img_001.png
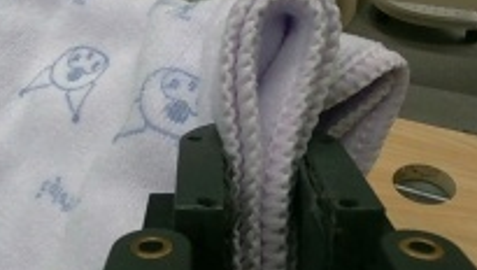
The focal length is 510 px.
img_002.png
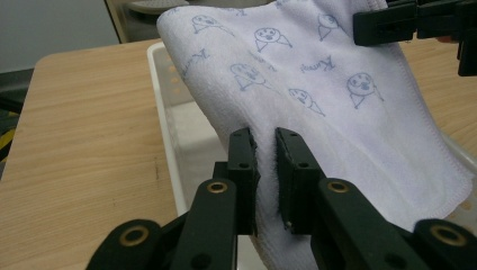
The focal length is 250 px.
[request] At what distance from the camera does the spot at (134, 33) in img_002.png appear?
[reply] 1581 mm
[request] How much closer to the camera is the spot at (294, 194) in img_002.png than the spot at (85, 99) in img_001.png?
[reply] 54 mm
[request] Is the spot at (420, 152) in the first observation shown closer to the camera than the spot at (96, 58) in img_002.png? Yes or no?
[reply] No
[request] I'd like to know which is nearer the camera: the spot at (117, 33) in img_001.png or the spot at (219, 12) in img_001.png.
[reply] The spot at (219, 12) in img_001.png
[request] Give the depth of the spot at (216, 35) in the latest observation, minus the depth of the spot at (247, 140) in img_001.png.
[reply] 54 mm
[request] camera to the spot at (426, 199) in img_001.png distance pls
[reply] 411 mm
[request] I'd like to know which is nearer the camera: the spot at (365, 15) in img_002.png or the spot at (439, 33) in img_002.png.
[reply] The spot at (439, 33) in img_002.png
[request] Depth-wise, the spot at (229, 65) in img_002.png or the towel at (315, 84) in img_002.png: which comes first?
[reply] The spot at (229, 65) in img_002.png
